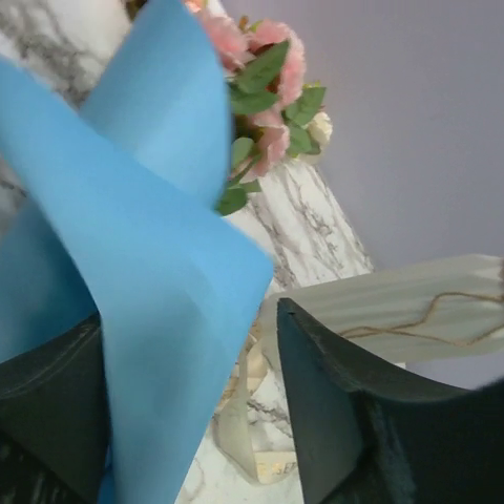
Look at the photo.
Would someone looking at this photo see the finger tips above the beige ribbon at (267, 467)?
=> Yes.
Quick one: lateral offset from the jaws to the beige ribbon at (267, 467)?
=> 2.0 inches right.
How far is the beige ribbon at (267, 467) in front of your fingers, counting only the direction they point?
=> Roughly 0.3 inches.
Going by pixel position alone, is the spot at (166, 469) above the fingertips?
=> No.
